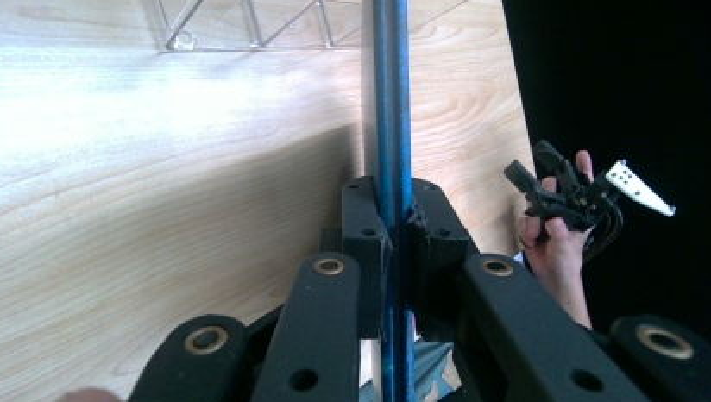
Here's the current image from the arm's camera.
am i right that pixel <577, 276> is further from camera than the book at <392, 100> Yes
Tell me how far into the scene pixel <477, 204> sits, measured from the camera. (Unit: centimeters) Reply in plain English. Pixel <477, 204> appears at a camera distance of 53.3cm.
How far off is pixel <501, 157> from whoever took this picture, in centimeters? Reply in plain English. The distance between the lens and pixel <501, 157> is 58.6cm.
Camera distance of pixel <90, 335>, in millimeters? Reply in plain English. The depth of pixel <90, 335> is 228mm.
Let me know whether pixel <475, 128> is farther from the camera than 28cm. Yes
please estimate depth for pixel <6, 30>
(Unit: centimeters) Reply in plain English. The camera is separated from pixel <6, 30> by 21.2cm.
